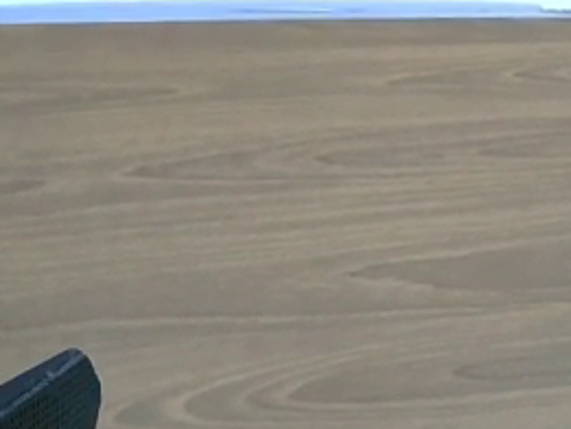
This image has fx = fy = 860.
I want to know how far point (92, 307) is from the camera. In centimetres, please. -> 49.8 cm from the camera.
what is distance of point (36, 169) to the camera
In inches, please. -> Roughly 22.0 in from the viewpoint.
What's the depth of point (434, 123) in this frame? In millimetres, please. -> 603 mm or so.
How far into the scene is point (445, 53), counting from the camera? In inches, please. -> It's roughly 25.5 in from the lens.
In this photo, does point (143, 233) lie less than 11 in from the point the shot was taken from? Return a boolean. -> False
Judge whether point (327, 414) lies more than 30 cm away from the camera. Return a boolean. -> True
